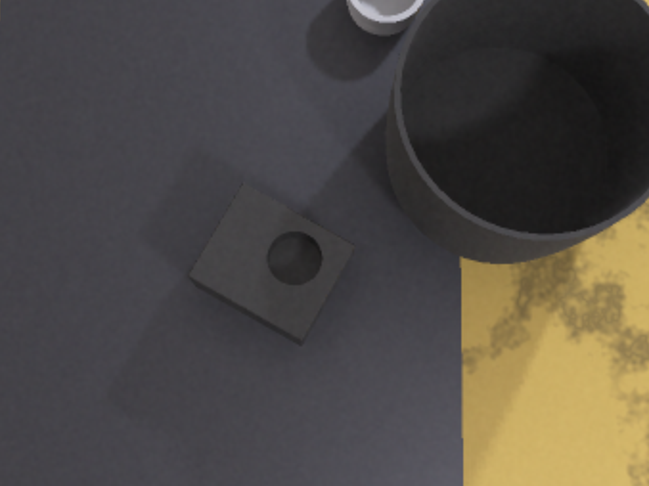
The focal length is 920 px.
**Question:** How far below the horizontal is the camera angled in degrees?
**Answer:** 79

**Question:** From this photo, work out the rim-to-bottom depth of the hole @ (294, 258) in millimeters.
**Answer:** 15

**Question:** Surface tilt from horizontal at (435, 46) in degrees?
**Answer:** 86

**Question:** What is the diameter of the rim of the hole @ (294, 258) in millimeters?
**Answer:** 25

